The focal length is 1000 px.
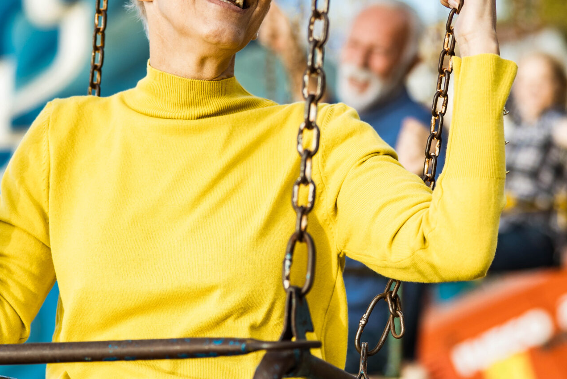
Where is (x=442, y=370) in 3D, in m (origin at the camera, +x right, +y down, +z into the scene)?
(0.99, 1.12, 6.22)

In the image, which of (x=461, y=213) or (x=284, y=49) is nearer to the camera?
(x=461, y=213)

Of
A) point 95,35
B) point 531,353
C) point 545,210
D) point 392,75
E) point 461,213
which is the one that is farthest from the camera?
point 531,353

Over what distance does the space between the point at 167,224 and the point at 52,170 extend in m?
0.22

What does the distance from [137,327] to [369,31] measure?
69.6 inches

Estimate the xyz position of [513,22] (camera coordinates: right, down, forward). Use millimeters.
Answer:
(3771, -2735, 16243)

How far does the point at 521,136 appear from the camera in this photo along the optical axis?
13.0 ft

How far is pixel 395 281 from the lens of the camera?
1.47 meters

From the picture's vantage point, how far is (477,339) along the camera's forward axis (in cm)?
626

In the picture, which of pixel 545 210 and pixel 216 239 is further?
pixel 545 210

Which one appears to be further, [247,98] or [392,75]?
[392,75]

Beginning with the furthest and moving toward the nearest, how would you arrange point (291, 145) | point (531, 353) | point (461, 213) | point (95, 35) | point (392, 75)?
point (531, 353) > point (392, 75) > point (95, 35) > point (291, 145) > point (461, 213)

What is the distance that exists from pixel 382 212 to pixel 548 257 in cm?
292

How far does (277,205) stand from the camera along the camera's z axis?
1323mm

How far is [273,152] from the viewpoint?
138 cm

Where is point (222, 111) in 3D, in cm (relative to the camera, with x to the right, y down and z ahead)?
(-9, -11, 142)

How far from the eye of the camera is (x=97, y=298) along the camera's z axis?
131 centimetres

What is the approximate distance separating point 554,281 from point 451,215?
5509mm

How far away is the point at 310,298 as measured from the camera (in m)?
1.38

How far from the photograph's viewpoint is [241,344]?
109cm

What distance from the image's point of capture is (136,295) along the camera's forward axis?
1291 millimetres

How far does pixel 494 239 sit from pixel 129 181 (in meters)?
0.50

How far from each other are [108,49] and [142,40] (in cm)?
14
